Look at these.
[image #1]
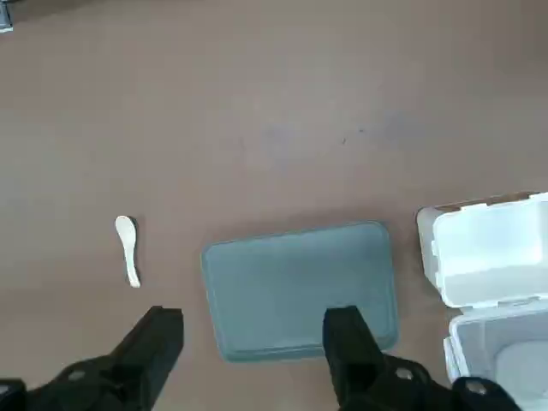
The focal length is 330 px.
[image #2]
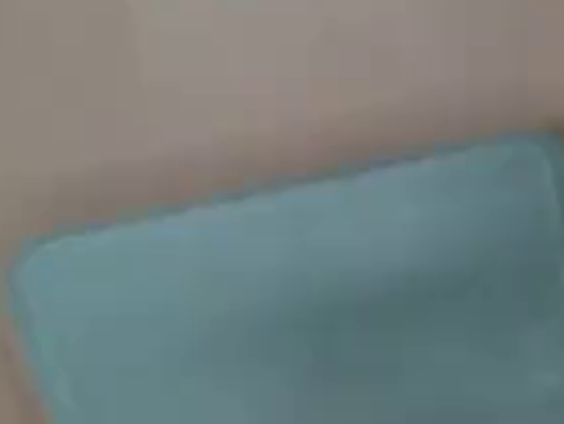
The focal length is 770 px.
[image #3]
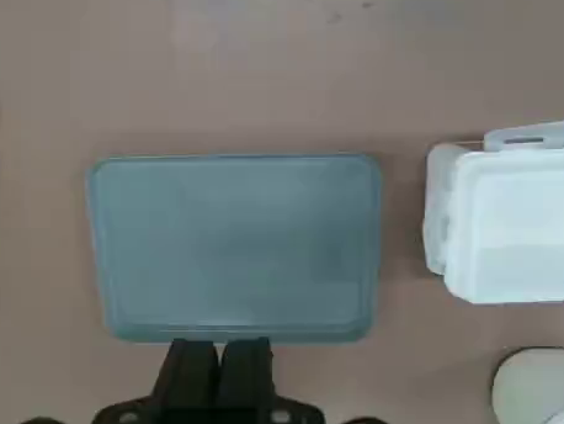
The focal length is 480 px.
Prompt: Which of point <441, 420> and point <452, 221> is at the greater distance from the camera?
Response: Point <441, 420>.

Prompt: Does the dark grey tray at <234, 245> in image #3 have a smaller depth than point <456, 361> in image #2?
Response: No.

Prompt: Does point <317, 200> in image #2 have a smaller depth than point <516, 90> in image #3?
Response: Yes.

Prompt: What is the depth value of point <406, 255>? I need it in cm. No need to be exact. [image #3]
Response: About 60cm.

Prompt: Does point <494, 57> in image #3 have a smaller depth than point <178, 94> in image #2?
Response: No.

